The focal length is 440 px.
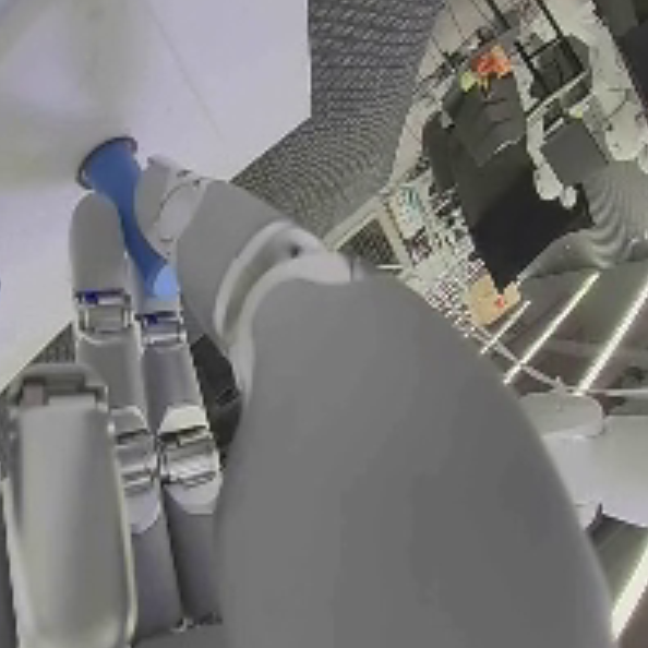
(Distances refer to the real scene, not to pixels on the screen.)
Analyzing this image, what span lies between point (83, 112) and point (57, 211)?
0.128 ft

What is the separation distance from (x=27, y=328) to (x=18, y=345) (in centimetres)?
1.3

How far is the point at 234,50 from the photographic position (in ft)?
0.434

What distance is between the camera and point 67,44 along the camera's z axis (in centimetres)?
8.1

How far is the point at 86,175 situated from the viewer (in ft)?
0.399

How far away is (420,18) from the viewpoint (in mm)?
218

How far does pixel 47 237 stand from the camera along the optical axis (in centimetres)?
13.6

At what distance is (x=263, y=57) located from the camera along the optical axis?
148 mm

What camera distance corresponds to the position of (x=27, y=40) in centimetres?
7.2

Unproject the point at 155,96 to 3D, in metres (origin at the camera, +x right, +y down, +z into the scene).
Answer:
(-0.050, -0.057, 0.122)

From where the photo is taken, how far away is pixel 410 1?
0.193 meters

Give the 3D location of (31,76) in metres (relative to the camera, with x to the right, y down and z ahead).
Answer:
(-0.065, -0.047, 0.080)

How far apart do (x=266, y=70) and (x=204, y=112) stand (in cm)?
2.8

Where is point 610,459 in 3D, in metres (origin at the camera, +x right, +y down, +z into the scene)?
(0.286, 0.101, 0.382)

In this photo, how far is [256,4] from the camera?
120 millimetres

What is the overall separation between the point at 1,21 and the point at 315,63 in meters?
0.144
